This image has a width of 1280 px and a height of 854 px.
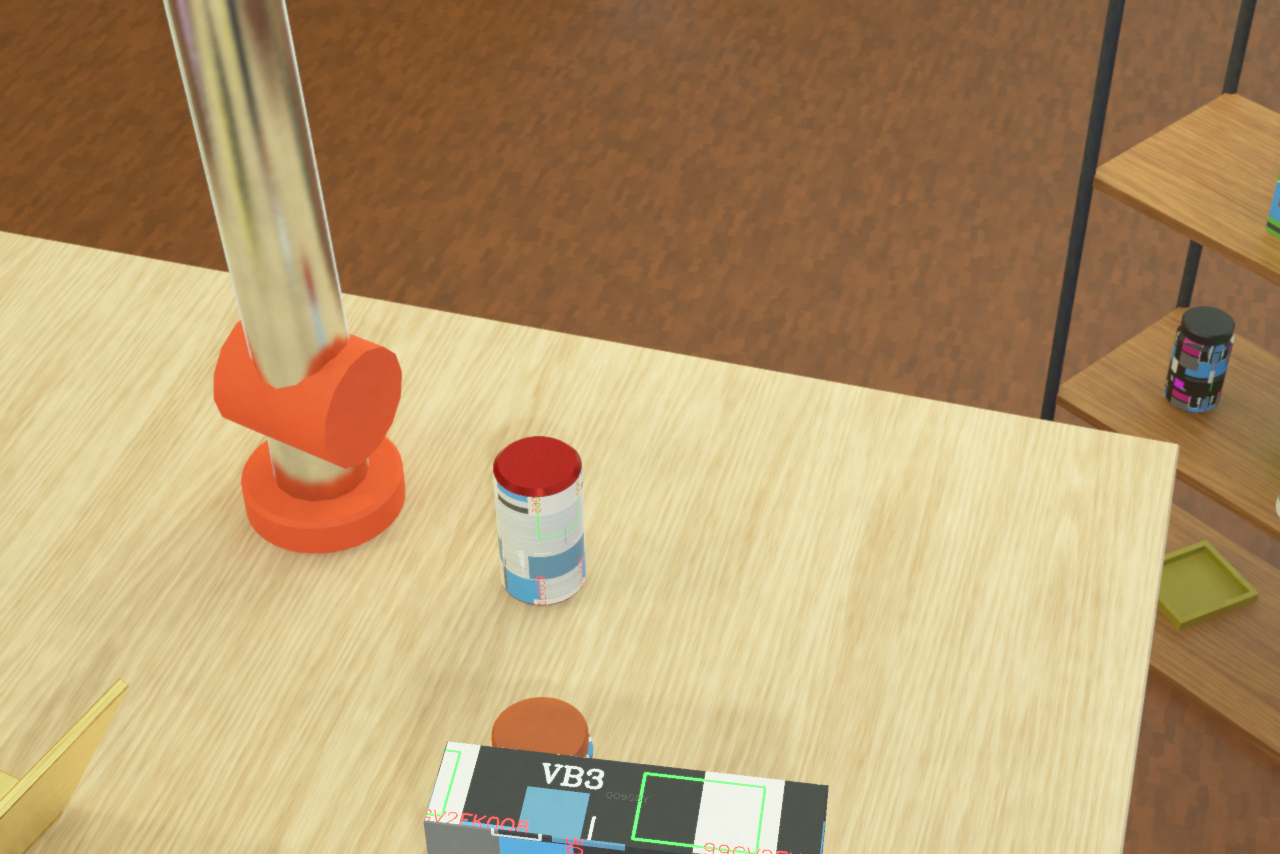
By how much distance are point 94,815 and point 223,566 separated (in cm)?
24.7

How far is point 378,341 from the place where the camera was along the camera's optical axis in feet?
5.758

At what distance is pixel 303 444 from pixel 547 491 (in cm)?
19.8

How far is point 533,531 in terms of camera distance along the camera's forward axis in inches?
57.13

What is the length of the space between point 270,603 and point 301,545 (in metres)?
0.056

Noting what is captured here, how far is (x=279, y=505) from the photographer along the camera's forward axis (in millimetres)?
1544

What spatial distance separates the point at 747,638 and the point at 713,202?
5.606ft

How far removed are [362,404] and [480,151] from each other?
178.7 cm

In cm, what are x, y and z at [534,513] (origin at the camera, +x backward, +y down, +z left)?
(-143.9, 6.3, 7.7)

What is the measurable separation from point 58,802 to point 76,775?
1.26 inches

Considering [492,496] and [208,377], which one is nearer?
[492,496]

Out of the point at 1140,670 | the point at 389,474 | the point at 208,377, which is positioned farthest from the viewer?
the point at 208,377

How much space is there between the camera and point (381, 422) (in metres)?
1.527

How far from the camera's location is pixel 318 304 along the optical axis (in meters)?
1.427

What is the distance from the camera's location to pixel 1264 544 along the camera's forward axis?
99.20 inches

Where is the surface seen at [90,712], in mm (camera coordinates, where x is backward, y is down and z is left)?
(-1191, 173, 333)

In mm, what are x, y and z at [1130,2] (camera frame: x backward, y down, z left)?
(-3579, -772, -893)

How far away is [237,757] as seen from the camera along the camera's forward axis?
1.398 m

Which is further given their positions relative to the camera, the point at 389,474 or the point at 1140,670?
the point at 389,474

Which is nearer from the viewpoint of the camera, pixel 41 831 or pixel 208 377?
pixel 41 831

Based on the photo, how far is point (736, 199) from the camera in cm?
311.5

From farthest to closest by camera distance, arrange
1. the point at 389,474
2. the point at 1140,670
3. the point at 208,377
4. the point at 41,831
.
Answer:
the point at 208,377
the point at 389,474
the point at 1140,670
the point at 41,831

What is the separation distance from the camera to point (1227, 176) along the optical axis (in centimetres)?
206.5
